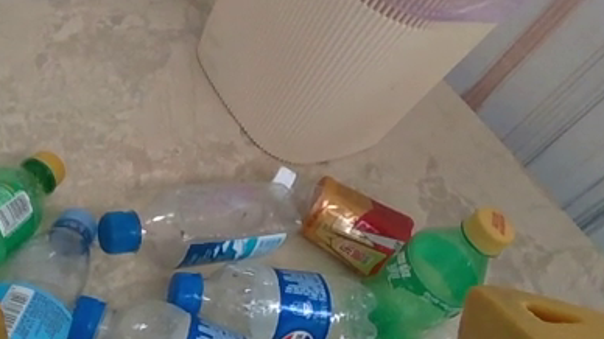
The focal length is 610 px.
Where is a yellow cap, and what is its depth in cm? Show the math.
Pixel: (486, 227)
Endpoints: (473, 214), (505, 246)
Size in the image = √((505 - 473)² + (246 - 214)²) = 45 px
True size ≈ 2.9 cm
Depth = focal length · true size / size in the image = 610 · 2.9 / 45 = 39.3 cm
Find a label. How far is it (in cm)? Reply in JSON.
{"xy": [302, 321], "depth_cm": 43.2}
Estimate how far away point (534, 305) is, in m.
0.08
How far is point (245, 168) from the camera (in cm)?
58.4
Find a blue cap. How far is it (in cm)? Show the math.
Pixel: (120, 227)
Endpoints: (98, 232), (140, 232)
Size in the image = 140 - 98 = 42 px
True size ≈ 3.0 cm
Depth = focal length · true size / size in the image = 610 · 3.0 / 42 = 43.6 cm
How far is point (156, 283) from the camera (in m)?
0.46
